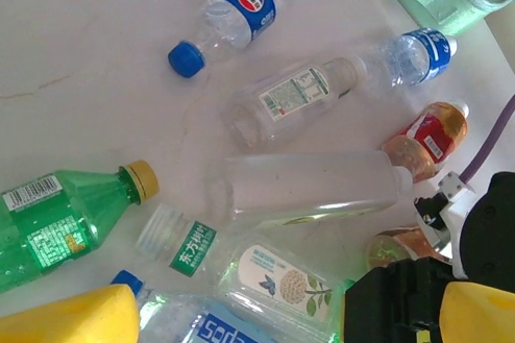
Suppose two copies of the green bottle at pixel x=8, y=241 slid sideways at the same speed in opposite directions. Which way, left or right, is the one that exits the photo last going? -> right
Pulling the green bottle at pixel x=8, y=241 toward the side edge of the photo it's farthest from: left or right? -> right
